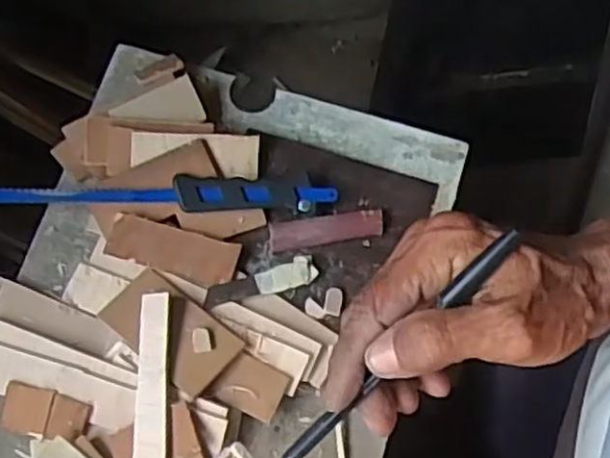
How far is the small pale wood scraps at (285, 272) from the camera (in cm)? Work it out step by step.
Opposite edges: (257, 290), (314, 265)
Actual size ~ 5.3 cm
Size in the image = sqrt((314 - 257)**2 + (290 - 265)**2) = 62 px
Focal length ~ 730 px
Distance from the camera = focal length * actual size / size in the image = 730 * 5.3 / 62 = 62.4 cm
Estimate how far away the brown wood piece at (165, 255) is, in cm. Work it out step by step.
Opposite edges: (107, 235), (235, 270)
Actual size ~ 11.4 cm
Size in the image = sqrt((235 - 107)**2 + (270 - 235)**2) = 133 px
Distance from the camera = focal length * actual size / size in the image = 730 * 11.4 / 133 = 62.6 cm
